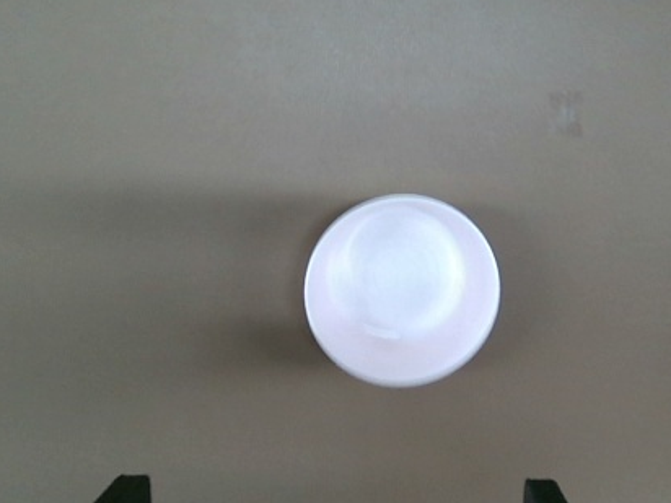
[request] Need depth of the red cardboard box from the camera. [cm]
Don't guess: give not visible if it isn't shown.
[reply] not visible
